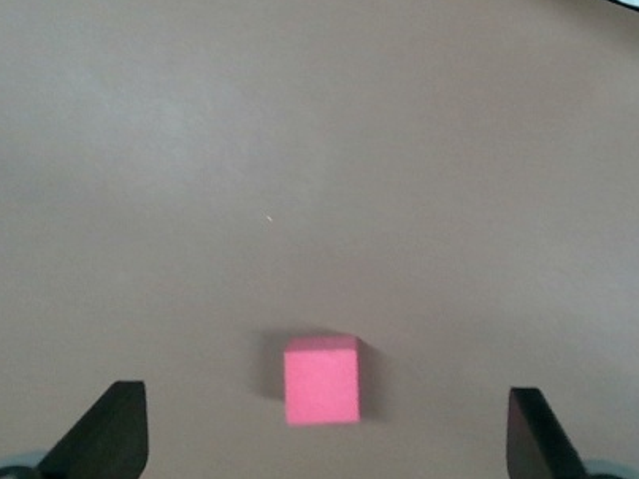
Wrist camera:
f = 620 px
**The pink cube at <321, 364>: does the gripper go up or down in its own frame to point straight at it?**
down

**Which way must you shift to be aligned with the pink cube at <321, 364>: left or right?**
left

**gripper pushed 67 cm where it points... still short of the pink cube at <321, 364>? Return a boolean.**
false

